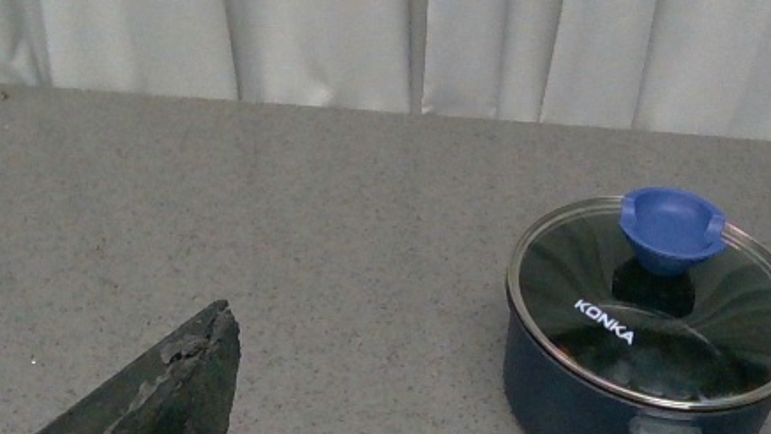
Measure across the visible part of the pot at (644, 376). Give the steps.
Real size ≈ 13.7 cm
Opposite edges: (505, 372), (759, 427)
Apparent size = √((759 - 505)² + (427 - 372)²) = 260 px
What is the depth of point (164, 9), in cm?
69.0
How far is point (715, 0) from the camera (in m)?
0.66
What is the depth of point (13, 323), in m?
0.46
